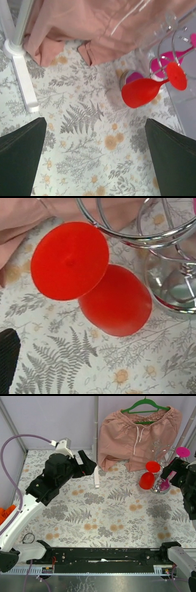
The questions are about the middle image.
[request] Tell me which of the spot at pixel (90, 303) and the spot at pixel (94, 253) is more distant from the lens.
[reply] The spot at pixel (90, 303).
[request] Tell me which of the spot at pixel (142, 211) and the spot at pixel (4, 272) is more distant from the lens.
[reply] The spot at pixel (4, 272).
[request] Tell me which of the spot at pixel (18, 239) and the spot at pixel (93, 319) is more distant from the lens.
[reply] The spot at pixel (18, 239).
